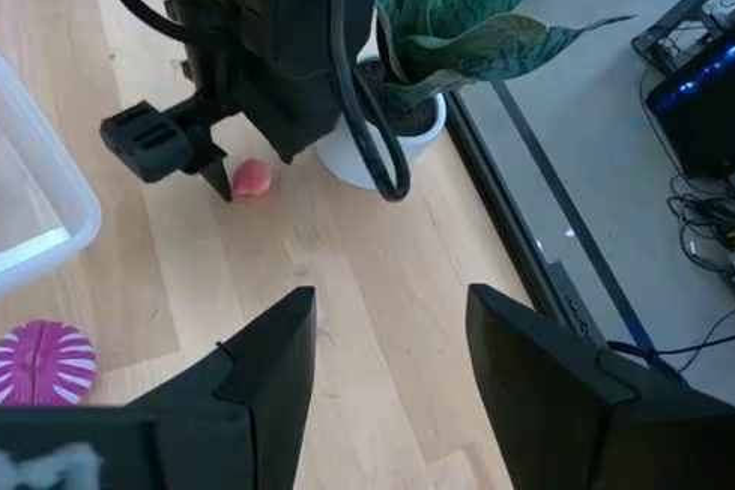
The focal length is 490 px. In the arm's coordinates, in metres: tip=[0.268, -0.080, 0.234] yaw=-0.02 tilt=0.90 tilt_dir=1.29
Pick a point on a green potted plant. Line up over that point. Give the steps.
Green potted plant: pixel (447, 24)
Spot straight below the gripper: (245, 424)
Offset right in the picture ≈ 0.095 m
Offset up in the picture ≈ 0.244 m
Picture right, in the arm's axes = (cos(yaw), sin(yaw)) = (cos(-0.02), sin(-0.02)) = (1.000, -0.020)
Picture up, in the arm's axes = (-sin(yaw), cos(yaw)) = (0.020, 1.000)
Move = offset right × picture right + offset up × picture up = 0.095 × (1.000, -0.020) + 0.244 × (0.020, 1.000) = (0.100, 0.242) m
Target = tip + move = (0.268, -0.080) + (0.100, 0.242) = (0.368, 0.162) m
Distance to move = √(0.100² + 0.242²) = 0.262 m
Lined up before moving (within 0.02 m)? 0.262 ≥ 0.02, so no
